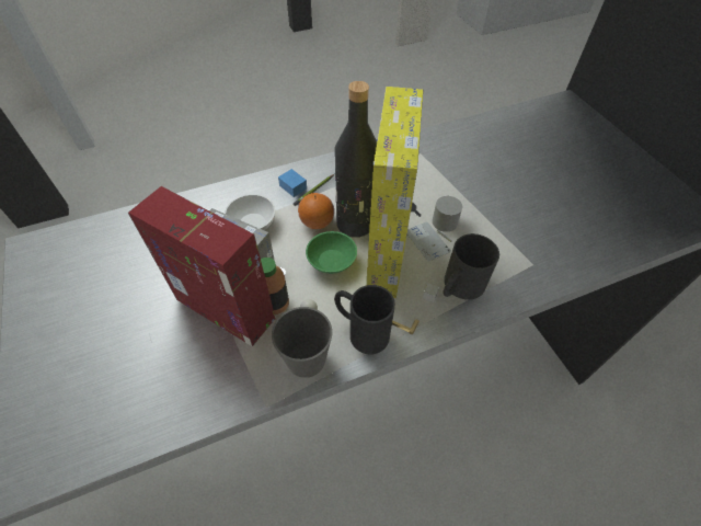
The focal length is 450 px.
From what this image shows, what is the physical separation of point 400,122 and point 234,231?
26.9 cm

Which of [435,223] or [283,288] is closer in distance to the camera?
[283,288]

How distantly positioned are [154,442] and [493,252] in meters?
0.61

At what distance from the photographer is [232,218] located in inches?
31.78

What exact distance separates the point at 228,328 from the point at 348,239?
269 millimetres

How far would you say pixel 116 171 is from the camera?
2.17 meters

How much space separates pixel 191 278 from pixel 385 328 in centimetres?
29.7

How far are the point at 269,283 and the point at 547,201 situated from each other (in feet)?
2.01

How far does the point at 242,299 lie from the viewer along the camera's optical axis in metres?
0.65

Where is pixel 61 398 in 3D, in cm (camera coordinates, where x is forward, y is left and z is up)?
(69.3, 44.1, -20.7)

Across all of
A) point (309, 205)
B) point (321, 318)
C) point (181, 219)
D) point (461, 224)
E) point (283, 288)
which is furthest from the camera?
point (461, 224)

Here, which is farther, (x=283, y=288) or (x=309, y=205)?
(x=309, y=205)

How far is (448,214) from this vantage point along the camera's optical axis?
0.86 m

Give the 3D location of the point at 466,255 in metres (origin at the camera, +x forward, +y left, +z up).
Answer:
(0.822, -0.209, 0.013)

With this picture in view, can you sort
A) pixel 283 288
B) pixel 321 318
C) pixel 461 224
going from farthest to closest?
1. pixel 461 224
2. pixel 283 288
3. pixel 321 318

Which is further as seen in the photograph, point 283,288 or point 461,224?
point 461,224

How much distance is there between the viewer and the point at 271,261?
713 millimetres

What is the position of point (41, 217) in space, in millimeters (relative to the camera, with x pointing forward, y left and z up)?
(1948, 1330, 195)

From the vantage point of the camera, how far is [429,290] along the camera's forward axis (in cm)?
79.0

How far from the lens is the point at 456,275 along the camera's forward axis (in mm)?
739

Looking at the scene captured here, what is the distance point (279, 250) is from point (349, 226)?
142 millimetres

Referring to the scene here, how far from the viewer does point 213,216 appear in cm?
61.5

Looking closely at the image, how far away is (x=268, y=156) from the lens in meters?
2.25
